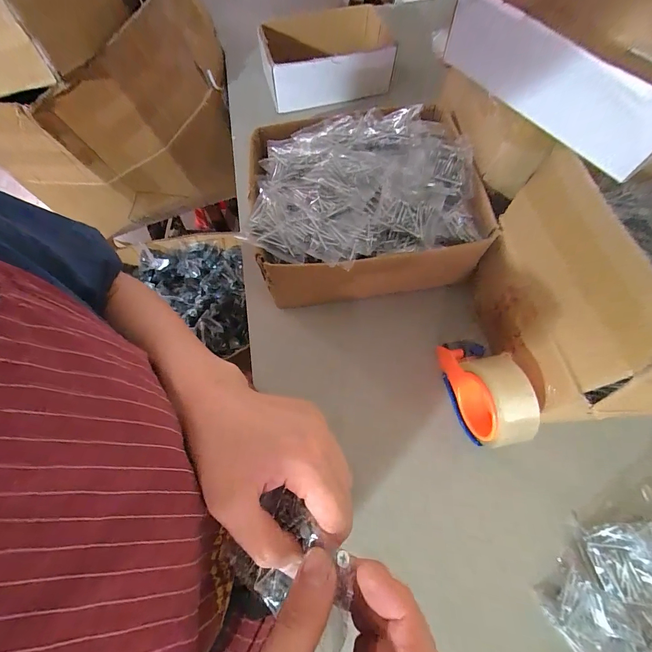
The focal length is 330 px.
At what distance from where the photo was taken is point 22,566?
5.16 inches

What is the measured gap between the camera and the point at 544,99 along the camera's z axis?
0.321 meters

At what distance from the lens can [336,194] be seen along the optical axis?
43.5cm

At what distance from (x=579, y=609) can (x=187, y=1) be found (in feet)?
4.022

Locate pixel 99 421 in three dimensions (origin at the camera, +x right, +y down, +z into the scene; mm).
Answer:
(-113, 47, 159)

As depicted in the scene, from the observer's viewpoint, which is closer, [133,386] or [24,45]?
[133,386]

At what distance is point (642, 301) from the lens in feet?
0.897

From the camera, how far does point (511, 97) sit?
35.2 cm

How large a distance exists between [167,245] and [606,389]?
45.87 inches

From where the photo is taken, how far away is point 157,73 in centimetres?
62.9

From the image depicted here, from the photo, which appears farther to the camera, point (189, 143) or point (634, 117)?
point (189, 143)

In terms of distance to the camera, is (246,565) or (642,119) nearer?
(246,565)

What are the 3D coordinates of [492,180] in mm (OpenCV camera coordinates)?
(225, -199, 470)

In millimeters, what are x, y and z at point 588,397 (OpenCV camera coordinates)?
(257, 71, 338)

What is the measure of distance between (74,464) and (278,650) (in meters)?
0.125

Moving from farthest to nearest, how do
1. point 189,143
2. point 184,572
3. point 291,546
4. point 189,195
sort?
1. point 189,195
2. point 189,143
3. point 291,546
4. point 184,572

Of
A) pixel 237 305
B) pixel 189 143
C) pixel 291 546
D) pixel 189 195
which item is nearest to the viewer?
pixel 291 546

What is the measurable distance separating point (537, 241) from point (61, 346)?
0.451 metres

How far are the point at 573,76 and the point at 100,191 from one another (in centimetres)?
88.0

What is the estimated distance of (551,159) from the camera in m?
0.356

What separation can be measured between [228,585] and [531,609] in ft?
1.135

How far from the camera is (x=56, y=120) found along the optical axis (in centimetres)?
57.7

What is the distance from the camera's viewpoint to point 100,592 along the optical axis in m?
0.141
